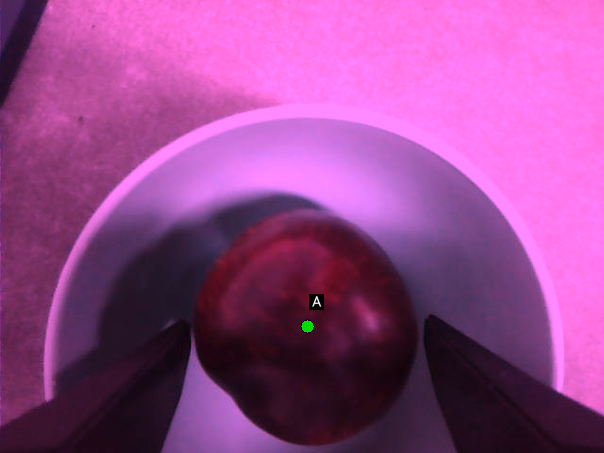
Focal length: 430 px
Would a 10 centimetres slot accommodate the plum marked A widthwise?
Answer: yes
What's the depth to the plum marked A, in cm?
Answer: 9.7
